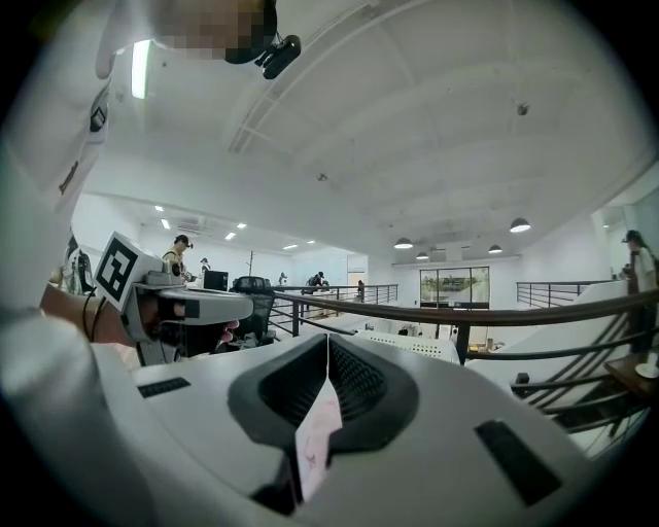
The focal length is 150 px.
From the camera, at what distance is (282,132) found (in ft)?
7.095

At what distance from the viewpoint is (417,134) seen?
203.2 cm

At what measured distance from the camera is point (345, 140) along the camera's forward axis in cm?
239.6

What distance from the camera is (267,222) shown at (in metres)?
3.012

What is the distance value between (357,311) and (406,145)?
307.0 centimetres

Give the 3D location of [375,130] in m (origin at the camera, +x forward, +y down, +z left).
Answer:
(2.116, -2.185, -0.762)

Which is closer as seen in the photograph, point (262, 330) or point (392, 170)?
point (262, 330)

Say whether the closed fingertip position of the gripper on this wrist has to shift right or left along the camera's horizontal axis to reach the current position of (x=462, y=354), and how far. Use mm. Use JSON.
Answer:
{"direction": "right", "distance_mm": 707}

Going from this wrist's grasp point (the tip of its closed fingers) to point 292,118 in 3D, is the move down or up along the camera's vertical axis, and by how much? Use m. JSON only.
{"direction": "up", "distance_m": 2.272}

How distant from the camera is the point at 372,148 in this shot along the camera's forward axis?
2546 millimetres

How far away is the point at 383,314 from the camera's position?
2.938 ft

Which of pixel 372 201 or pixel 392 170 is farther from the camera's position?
pixel 372 201

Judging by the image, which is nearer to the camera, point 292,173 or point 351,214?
point 292,173

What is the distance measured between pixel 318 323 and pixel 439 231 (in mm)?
6199

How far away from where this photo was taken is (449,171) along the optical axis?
2.686 m

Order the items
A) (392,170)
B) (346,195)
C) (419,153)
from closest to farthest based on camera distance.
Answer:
1. (419,153)
2. (392,170)
3. (346,195)

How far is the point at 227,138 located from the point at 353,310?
317.8cm

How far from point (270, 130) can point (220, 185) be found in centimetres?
129.2

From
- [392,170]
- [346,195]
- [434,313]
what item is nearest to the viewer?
[434,313]

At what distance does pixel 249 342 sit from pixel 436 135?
3.966 metres

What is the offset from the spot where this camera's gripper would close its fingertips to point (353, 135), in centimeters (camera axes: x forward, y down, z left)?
(216.3, -222.3, -41.7)

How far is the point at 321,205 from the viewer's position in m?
3.869

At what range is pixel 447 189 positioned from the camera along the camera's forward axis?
327.9cm

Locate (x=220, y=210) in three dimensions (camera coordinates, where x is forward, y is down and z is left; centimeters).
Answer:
(233.5, -85.9, 193.2)

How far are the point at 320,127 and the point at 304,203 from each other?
5.650 ft

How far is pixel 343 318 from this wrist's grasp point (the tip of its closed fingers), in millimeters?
4408

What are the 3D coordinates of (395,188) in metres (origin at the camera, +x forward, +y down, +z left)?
(3.709, -1.860, -1.736)
